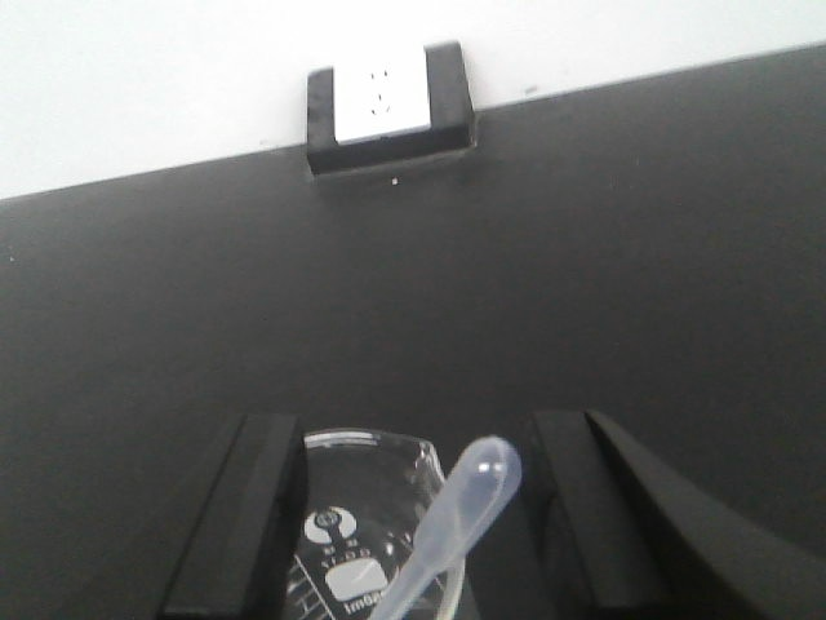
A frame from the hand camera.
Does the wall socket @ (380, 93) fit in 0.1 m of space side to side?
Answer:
Yes.
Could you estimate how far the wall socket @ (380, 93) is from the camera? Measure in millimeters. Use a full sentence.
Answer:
The distance between the lens and the wall socket @ (380, 93) is 561 mm.
